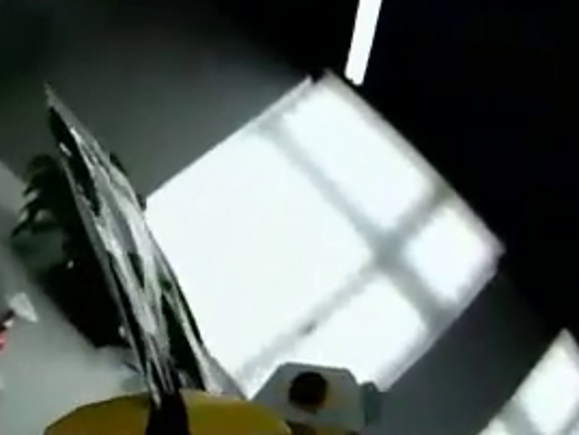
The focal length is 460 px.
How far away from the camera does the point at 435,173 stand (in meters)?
2.941

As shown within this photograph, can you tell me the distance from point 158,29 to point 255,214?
1569 millimetres

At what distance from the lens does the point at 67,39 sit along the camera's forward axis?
2.931m

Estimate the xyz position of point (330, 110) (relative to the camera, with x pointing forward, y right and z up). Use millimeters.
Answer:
(3058, 297, 709)

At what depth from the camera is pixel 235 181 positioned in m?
2.808

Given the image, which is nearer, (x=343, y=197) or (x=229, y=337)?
(x=229, y=337)

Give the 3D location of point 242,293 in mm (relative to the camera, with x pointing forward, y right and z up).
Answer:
(2584, -260, -435)

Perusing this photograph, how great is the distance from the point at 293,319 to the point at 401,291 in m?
0.665

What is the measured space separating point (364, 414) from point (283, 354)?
2297 mm

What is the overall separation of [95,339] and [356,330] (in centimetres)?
174.4

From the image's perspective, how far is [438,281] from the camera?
2694 mm

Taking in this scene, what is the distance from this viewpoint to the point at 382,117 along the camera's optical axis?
3065mm

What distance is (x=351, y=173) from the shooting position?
2909mm

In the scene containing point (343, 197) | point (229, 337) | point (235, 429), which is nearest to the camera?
point (235, 429)

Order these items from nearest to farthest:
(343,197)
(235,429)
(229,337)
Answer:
(235,429)
(229,337)
(343,197)

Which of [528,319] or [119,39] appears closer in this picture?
[528,319]

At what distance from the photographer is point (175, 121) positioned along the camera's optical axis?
2.846m

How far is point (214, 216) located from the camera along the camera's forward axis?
2.718m

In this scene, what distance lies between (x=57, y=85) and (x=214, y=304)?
1.887 m

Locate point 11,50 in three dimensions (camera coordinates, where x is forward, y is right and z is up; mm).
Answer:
(2837, -2058, 1289)

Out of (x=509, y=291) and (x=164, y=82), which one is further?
(x=164, y=82)

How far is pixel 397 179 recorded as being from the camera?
9.571ft

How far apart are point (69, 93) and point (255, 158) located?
1369 millimetres
